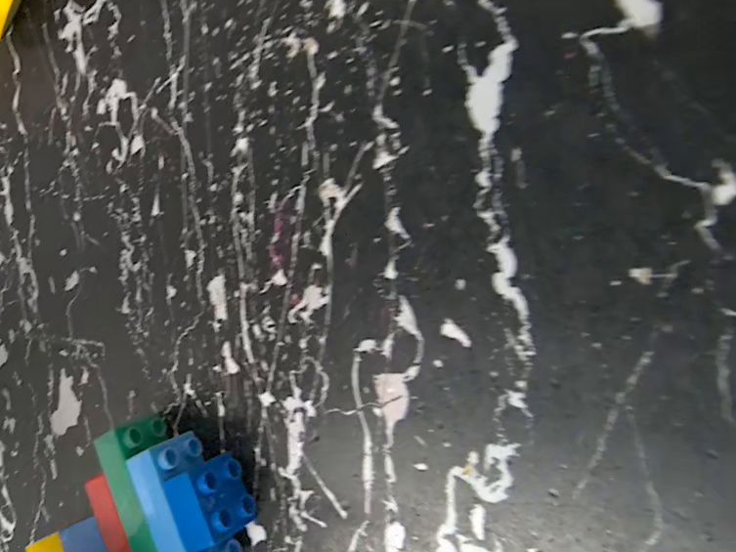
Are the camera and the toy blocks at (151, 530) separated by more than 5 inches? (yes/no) Yes.
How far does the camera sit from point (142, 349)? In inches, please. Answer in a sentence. As far as I can tell, point (142, 349) is 13.0 inches from the camera.
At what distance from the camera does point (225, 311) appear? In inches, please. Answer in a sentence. The camera depth at point (225, 311) is 11.9 inches.
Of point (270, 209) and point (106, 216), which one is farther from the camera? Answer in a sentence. When point (106, 216) and point (270, 209) are compared by camera distance, the farther is point (106, 216).
